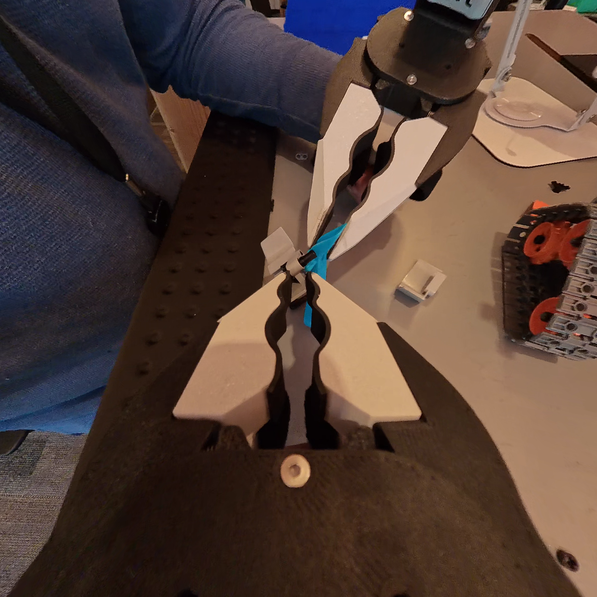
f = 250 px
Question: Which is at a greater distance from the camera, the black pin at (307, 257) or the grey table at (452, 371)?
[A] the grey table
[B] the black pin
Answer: [A]

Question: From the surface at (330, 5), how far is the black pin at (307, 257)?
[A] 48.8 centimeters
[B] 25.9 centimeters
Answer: [A]

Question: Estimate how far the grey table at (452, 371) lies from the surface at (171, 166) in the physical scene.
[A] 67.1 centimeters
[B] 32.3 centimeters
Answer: [B]

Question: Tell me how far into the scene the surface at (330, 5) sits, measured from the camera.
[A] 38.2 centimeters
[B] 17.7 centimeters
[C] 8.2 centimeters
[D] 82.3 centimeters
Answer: [A]

